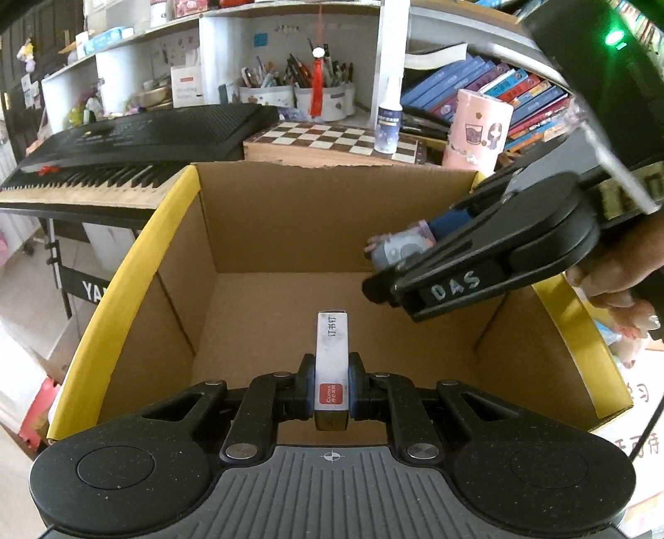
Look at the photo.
Question: What depth does the camera see the surface at (302, 295) at? Round it.
Answer: ~0.28 m

Question: Quick one: depth of the open cardboard box seen at (291, 232)? Round it.
Answer: ~0.26 m

Question: Depth to the slim white staple box seen at (331, 365), please. Round it.
Answer: ~0.12 m

Question: The surface at (143, 290) or the surface at (394, 337): which one is nearer the camera?
Answer: The surface at (143, 290)

Question: More than 0.09 m between the camera and the surface at (523, 353)?
Answer: Yes

